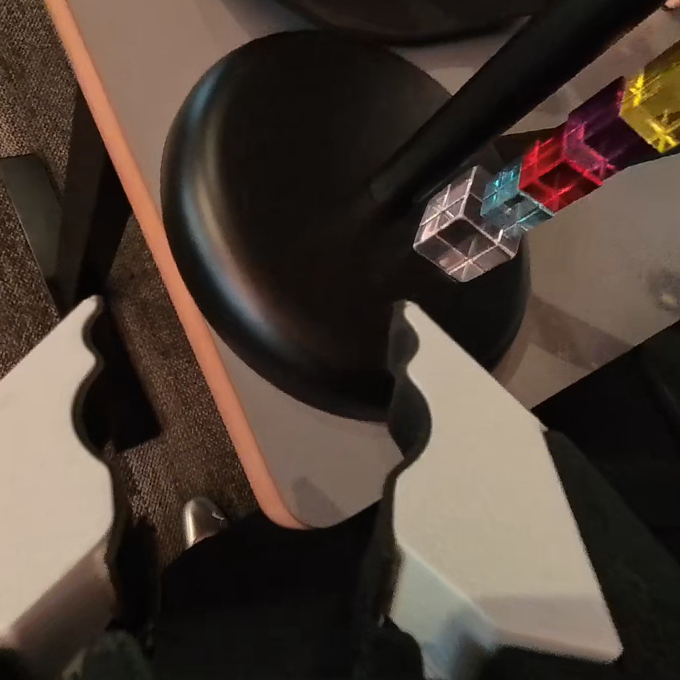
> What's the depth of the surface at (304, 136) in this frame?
30.0 cm
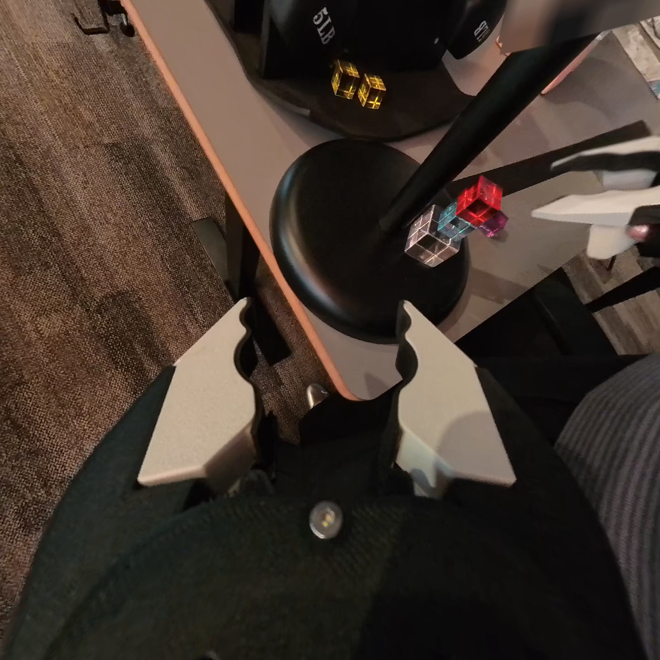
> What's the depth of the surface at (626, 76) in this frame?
76.3 cm
